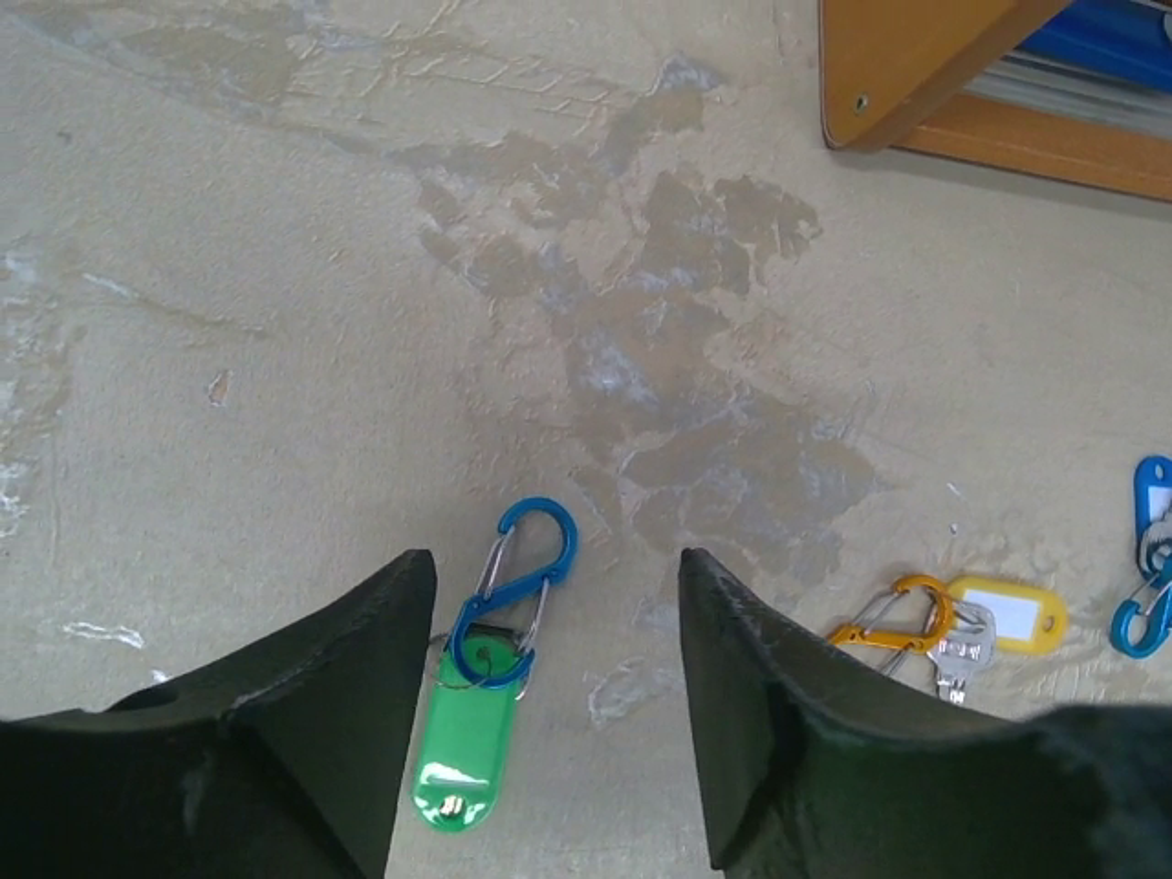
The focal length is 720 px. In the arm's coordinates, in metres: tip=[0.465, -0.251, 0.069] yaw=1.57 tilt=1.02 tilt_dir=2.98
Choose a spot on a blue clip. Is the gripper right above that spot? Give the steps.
Blue clip: at (519, 572)
Spot straight below the gripper: (518, 565)
Error right in the picture ~ 0.000 m
Error up in the picture ~ -0.002 m
Picture right, in the arm's axes = (cos(yaw), sin(yaw)) = (cos(1.57), sin(1.57)) = (0.001, 1.000)
Picture up, in the arm's axes = (-sin(yaw), cos(yaw)) = (-1.000, 0.001)
Move = error right * picture right + error up * picture up = 0.000 * (0.001, 1.000) + (-0.002) * (-1.000, 0.001) = (0.002, 0.000) m
Goal = tip + move = (0.465, -0.251) + (0.002, 0.000) = (0.467, -0.251) m
Distance to move = sqrt(0.002**2 + 0.000**2) = 0.002 m
Lined up (within 0.02 m)? 0.002 < 0.02, so yes
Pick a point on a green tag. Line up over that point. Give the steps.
Green tag: at (458, 770)
Spot straight below the gripper: (518, 565)
Error right in the picture ~ -0.015 m
Error up in the picture ~ -0.052 m
Picture right, in the arm's axes = (cos(yaw), sin(yaw)) = (cos(1.57), sin(1.57)) = (0.001, 1.000)
Picture up, in the arm's axes = (-sin(yaw), cos(yaw)) = (-1.000, 0.001)
Move = error right * picture right + error up * picture up = -0.015 * (0.001, 1.000) + (-0.052) * (-1.000, 0.001) = (0.052, -0.015) m
Goal = tip + move = (0.465, -0.251) + (0.052, -0.015) = (0.517, -0.266) m
Distance to move = sqrt(0.052**2 + (-0.015)**2) = 0.054 m
Lined up to begin with (within 0.02 m)? 0.054 >= 0.02, so no
